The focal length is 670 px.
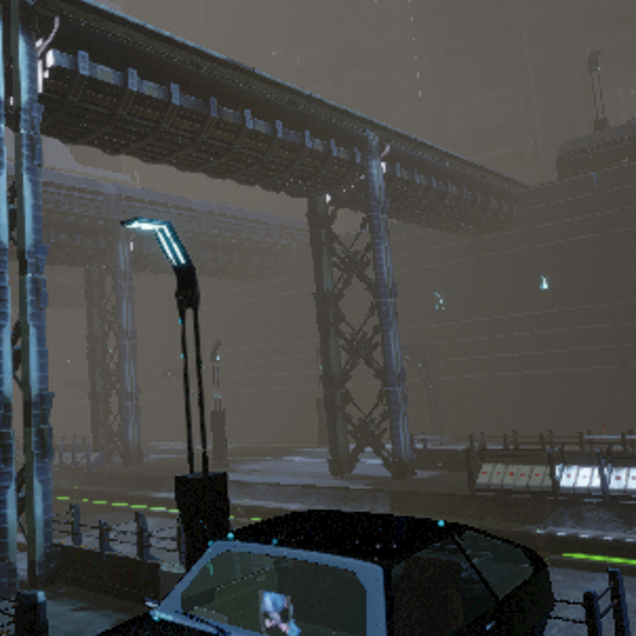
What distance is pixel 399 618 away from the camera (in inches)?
210

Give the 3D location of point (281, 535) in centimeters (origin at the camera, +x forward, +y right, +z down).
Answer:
(520, -31, 166)

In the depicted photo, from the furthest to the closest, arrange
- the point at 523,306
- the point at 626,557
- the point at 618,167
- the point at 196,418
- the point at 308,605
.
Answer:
the point at 196,418
the point at 523,306
the point at 618,167
the point at 626,557
the point at 308,605

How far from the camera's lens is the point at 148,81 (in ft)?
53.7

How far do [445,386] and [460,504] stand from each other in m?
16.8

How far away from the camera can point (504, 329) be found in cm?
3440

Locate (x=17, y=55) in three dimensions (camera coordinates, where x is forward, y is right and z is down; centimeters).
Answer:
(1328, -627, -547)

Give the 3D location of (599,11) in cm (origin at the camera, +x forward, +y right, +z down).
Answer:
(4942, 1968, -2192)

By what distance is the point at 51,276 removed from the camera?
150 feet

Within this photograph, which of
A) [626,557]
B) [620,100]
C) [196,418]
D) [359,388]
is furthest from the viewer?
[620,100]

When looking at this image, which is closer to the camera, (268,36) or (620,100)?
(620,100)

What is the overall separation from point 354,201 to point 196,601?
21.7 meters

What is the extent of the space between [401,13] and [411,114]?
885cm

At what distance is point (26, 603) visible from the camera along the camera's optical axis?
7798 mm

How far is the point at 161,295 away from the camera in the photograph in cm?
5066

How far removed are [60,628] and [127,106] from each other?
11279mm

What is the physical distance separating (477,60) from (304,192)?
107ft

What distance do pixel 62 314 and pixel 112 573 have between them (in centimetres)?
5161

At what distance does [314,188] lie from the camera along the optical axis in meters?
23.6

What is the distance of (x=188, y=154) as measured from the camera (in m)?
18.9

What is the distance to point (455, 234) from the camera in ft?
118

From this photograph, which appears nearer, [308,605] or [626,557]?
[308,605]

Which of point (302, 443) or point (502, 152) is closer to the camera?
point (302, 443)
